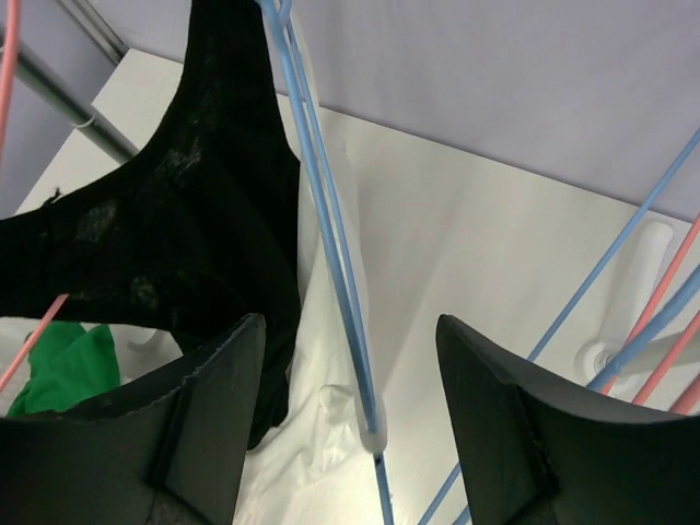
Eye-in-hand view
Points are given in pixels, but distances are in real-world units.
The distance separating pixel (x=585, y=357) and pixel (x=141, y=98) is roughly 74.1 cm.
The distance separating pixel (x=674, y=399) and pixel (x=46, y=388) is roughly 65.9 cm.
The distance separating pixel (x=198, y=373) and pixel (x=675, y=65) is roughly 43.7 cm.
